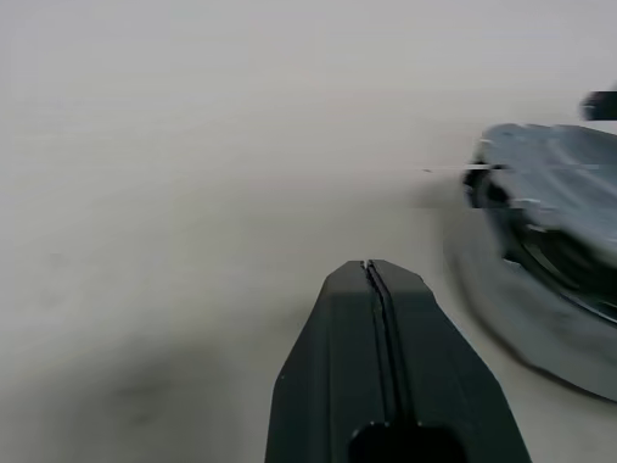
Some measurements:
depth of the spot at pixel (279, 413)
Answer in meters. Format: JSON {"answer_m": 0.061}
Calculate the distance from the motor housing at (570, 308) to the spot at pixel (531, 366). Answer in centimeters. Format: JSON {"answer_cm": 3.2}
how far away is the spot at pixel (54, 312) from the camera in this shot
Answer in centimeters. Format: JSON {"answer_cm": 13.4}
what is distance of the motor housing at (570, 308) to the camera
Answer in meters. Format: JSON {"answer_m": 0.110}
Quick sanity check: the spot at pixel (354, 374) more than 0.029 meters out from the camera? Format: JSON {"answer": true}
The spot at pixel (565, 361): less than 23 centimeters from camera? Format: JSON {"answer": true}
